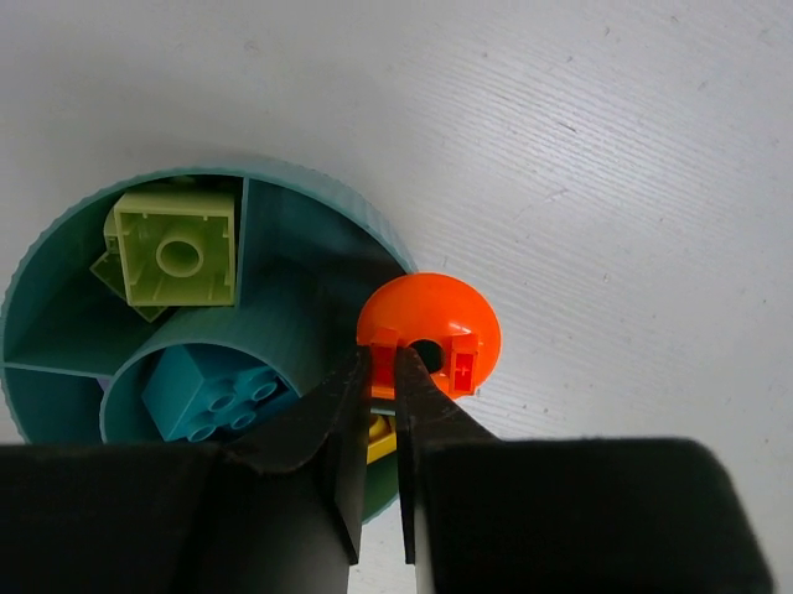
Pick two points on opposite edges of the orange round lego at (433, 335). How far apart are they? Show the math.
Real size ~ 4.7 cm
Edge pixels: (357, 337), (501, 334)
Size in pixels = sqrt((501 - 357)**2 + (337 - 334)**2) = 144 px
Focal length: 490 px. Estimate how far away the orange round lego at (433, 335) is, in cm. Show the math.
Distance = focal length * real size / size in pixels = 490 * 4.7 / 144 = 16.0 cm
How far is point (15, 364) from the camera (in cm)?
15.8
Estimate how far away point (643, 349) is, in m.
0.278
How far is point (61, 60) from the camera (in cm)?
21.1
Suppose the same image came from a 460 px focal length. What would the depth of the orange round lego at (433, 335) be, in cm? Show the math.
Distance = focal length * real size / size in pixels = 460 * 4.7 / 144 = 15.0 cm
